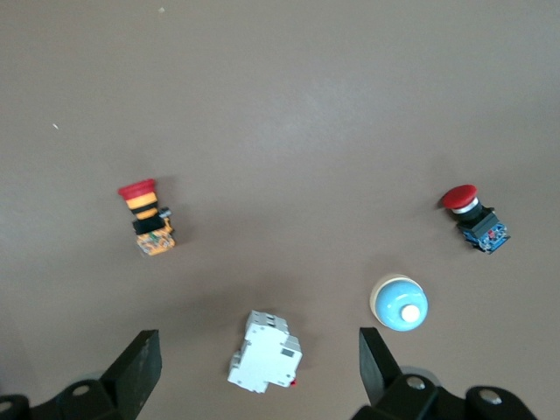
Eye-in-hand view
Input: Estimate the distance from the camera to the red push button at x=472, y=215.
Output: 0.376 m
Input: Estimate the distance from the camera to the spot at pixel x=13, y=109.
Output: 0.354 m
Input: Estimate the distance from the camera to the spot at pixel x=341, y=206.
Output: 0.394 m
Input: Estimate the distance from the camera to the spot at pixel x=418, y=87.
Output: 0.383 m
